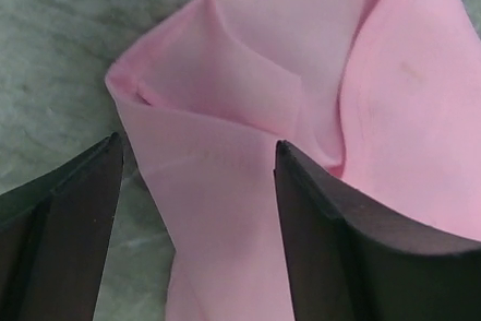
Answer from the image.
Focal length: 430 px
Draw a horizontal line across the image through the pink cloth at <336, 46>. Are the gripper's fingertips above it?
No.
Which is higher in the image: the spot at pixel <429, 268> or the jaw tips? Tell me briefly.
The jaw tips are higher in the image.
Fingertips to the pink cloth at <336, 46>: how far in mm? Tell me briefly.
Measured at the fingertips, my distance to the pink cloth at <336, 46> is 100 mm.
